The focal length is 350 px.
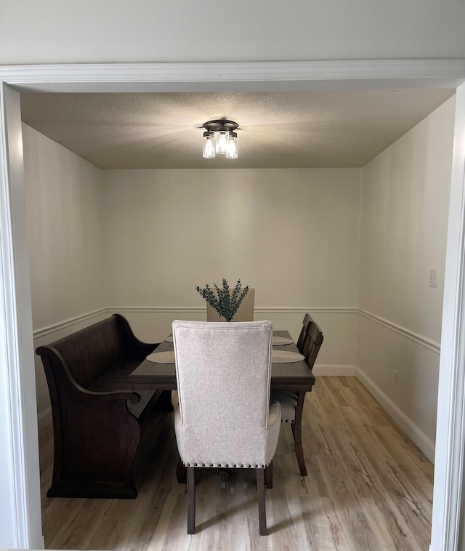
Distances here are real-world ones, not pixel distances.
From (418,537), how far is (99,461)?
1.75 m

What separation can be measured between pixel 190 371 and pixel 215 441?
0.40 metres

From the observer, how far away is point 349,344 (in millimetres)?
4246

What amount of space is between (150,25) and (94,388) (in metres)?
2.17

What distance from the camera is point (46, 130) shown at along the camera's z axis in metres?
2.82

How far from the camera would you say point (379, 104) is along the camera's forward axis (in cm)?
229

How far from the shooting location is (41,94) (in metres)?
2.18

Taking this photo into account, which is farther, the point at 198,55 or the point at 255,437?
the point at 255,437

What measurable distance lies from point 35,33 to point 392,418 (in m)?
3.54

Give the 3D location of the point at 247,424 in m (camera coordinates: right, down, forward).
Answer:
(0.07, 0.73, 1.73)

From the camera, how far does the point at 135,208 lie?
4.22m

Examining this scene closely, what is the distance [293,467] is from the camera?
2.39m

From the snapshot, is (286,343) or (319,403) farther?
(319,403)

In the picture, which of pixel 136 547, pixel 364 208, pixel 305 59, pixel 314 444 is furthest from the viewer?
pixel 364 208

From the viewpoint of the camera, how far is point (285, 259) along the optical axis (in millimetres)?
4215

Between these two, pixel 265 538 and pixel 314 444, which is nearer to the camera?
pixel 265 538

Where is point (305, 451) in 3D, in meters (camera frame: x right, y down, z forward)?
(0.54, 1.29, 2.59)

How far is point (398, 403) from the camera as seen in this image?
3.03 meters

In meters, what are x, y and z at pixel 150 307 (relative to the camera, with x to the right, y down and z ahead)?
(-1.00, 0.39, 4.30)

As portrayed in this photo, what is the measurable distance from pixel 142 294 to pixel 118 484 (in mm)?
2479

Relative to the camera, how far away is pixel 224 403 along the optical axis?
1.70 metres

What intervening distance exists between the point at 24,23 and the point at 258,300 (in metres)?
3.35

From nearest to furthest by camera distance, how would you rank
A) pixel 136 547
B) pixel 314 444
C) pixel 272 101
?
pixel 136 547
pixel 272 101
pixel 314 444
